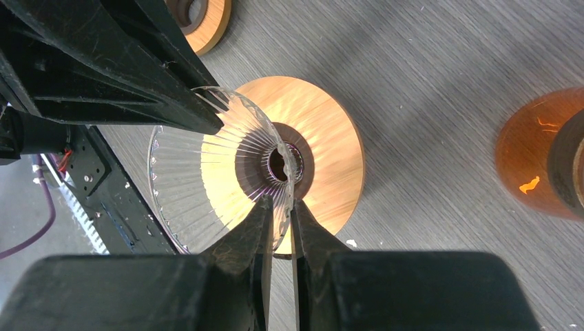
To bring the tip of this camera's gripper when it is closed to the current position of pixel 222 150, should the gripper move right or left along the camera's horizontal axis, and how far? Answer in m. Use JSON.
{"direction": "left", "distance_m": 0.040}

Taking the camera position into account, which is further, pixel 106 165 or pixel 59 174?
pixel 59 174

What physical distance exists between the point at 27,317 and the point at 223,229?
16.6 centimetres

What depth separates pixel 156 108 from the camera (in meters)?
0.139

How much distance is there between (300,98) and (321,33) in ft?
0.389

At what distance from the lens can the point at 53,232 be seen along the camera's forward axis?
18.68 inches

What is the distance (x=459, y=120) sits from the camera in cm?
23.5

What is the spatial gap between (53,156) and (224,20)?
35.7 cm

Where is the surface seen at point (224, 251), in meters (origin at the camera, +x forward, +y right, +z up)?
(0.081, -0.017, -0.022)

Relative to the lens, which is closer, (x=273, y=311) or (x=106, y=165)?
(x=273, y=311)

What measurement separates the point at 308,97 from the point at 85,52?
0.122 metres

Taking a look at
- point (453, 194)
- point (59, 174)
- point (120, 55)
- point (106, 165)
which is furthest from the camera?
point (59, 174)

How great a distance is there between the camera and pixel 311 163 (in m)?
0.187

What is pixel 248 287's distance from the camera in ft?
0.201

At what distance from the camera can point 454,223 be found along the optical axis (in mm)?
245

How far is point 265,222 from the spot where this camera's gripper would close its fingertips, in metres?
0.040

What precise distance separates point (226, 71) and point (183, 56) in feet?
0.650

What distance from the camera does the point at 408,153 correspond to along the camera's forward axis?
0.253 metres

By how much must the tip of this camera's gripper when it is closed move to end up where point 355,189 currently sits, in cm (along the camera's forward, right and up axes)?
(3.0, 4.3, 0.6)

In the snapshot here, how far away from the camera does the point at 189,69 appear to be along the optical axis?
0.132 m

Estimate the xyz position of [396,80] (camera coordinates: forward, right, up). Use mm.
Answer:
(251, 91, 75)

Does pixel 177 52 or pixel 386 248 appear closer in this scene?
pixel 177 52

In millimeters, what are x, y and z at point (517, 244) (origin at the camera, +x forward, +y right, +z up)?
(229, 178, -58)

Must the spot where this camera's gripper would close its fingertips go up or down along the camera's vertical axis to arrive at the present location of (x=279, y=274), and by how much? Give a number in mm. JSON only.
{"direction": "down", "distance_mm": 94}

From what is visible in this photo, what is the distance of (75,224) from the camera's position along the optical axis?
449 mm

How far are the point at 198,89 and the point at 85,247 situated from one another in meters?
0.433

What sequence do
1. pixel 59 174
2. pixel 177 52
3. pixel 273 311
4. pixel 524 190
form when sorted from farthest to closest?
pixel 59 174 → pixel 273 311 → pixel 524 190 → pixel 177 52
